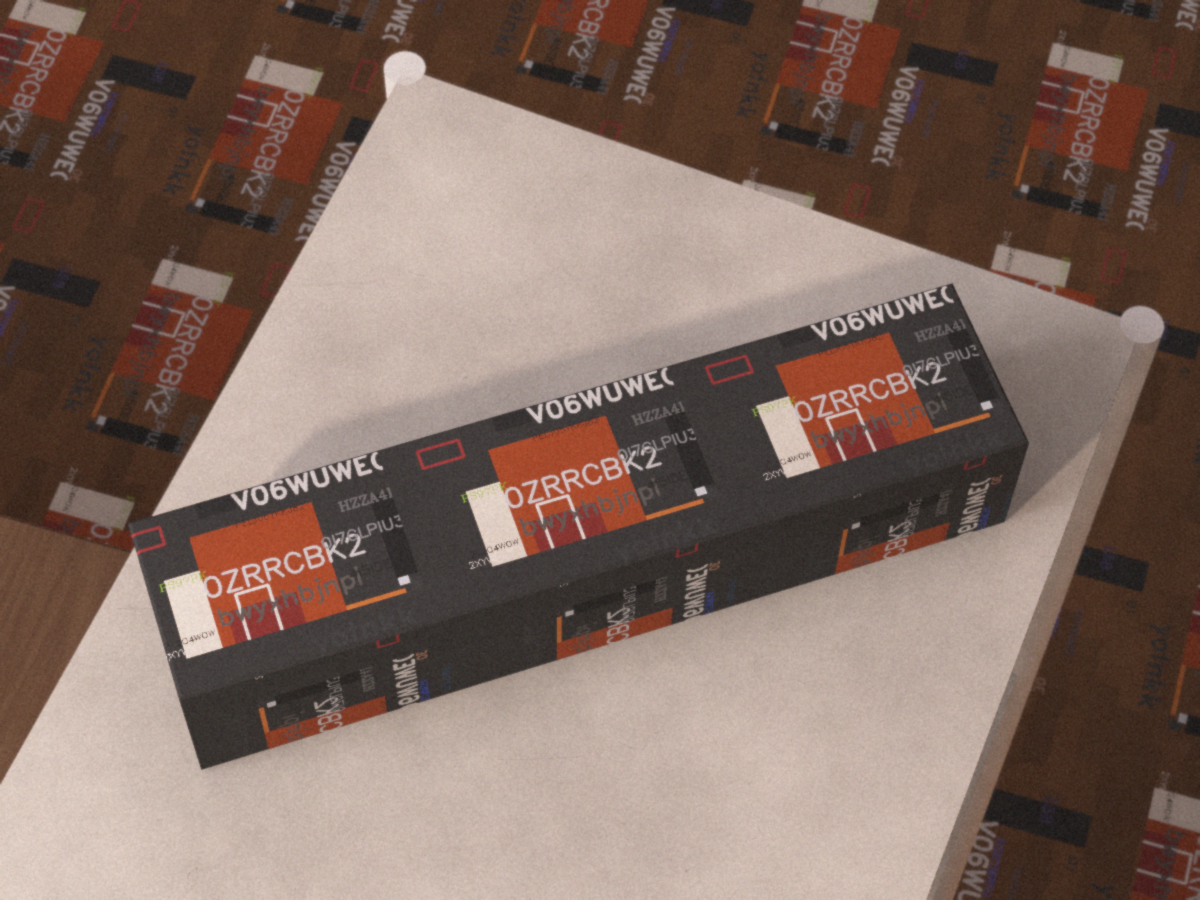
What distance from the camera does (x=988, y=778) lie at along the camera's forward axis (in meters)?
0.907

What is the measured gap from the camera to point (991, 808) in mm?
1735

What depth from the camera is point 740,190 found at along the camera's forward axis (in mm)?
680

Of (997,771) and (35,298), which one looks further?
(35,298)

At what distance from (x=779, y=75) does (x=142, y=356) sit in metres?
0.521

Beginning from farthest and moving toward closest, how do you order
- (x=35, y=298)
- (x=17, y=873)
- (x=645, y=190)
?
(x=35, y=298)
(x=645, y=190)
(x=17, y=873)

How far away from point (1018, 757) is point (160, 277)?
69.4 centimetres

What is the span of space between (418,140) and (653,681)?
162 mm

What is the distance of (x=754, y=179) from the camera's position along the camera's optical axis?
1972 mm

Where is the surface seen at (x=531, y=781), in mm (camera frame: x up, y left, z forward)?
(-74, 15, 601)

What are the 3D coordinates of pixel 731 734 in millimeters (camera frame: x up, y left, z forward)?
(-64, -30, 607)

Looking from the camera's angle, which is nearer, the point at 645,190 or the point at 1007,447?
the point at 1007,447

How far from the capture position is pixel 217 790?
0.600 m

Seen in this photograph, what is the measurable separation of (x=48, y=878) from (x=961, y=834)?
443mm

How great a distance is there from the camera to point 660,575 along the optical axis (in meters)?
0.594

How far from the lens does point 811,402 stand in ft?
1.979

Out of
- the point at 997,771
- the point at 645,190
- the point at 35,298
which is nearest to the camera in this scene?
the point at 645,190

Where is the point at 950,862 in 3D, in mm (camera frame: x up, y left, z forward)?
(-150, -128, 979)

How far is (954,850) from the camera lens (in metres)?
0.968

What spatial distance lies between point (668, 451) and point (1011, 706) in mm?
293

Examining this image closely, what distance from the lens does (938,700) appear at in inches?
24.10

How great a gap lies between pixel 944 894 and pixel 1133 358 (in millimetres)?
391

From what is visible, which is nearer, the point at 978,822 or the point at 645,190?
the point at 645,190
